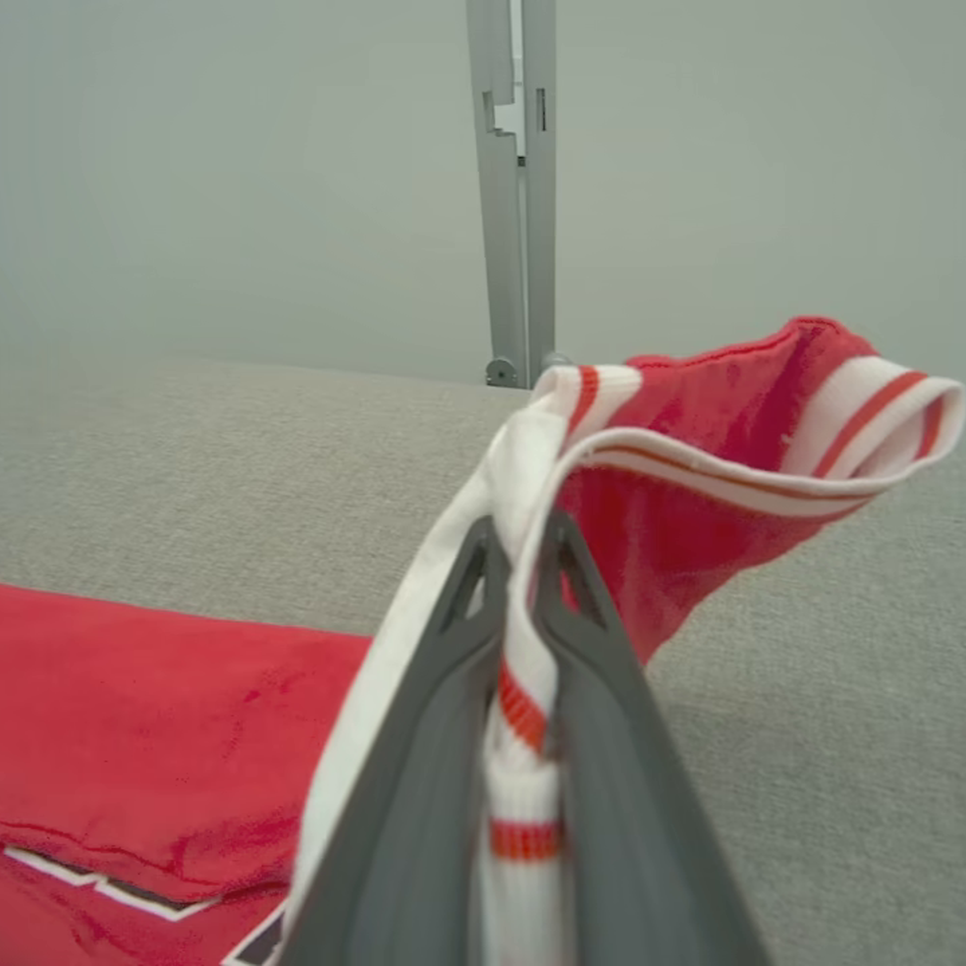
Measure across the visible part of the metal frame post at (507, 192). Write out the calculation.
Actual size ~ 7.5 cm
Endpoints: (480, 194), (555, 191)
Size in pixels = sqrt((555 - 480)**2 + (194 - 191)**2) = 75 px
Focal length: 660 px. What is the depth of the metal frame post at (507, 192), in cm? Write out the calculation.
Distance from the camera = focal length * actual size / size in pixels = 660 * 7.5 / 75 = 66.0 cm
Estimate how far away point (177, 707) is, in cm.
22.4
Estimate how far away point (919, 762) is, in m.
0.20
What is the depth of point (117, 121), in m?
0.72
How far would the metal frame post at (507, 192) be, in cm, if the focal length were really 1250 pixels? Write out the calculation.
Distance from the camera = focal length * actual size / size in pixels = 1250 * 7.5 / 75 = 125.0 cm
